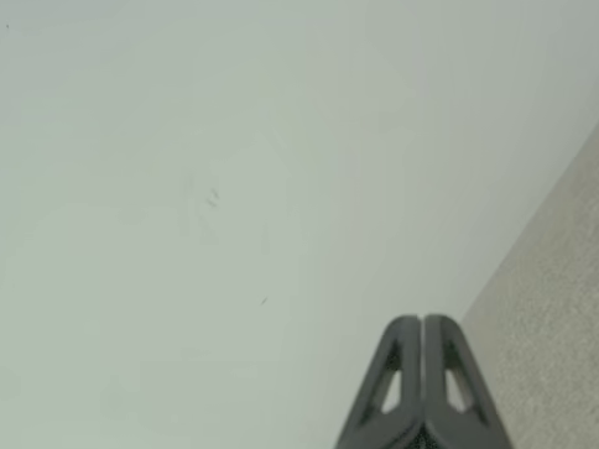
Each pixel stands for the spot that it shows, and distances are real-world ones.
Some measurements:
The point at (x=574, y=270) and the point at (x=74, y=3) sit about 20 in from each other.
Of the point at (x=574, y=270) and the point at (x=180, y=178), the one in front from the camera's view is the point at (x=574, y=270).
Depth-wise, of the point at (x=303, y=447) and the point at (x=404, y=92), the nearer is the point at (x=404, y=92).
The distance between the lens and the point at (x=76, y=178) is 28 in.
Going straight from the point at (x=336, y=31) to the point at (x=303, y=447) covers 22 in.
